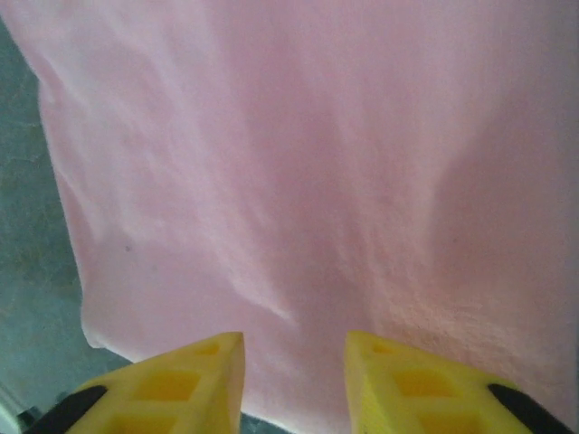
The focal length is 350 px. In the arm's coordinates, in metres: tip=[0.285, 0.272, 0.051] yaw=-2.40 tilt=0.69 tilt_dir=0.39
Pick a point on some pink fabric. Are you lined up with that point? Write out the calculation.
Pink fabric: at (294, 174)
Spot straight below the gripper: (342, 309)
Gap right in the image ~ -0.021 m
Gap up in the image ~ 0.042 m
Image right, in the arm's axes = (cos(yaw), sin(yaw)) = (cos(-2.40), sin(-2.40)) = (-0.737, -0.675)
Image up, in the arm's axes = (-sin(yaw), cos(yaw)) = (0.675, -0.737)
Move = gap right * image right + gap up * image up = -0.021 * (-0.737, -0.675) + 0.042 * (0.675, -0.737) = (0.044, -0.017) m
Target = tip + move = (0.285, 0.272) + (0.044, -0.017) = (0.329, 0.255) m
Length of the move = sqrt(0.044**2 + (-0.017)**2) = 0.047 m
Lined up (within 0.02 m)? 0.047 >= 0.02, so no
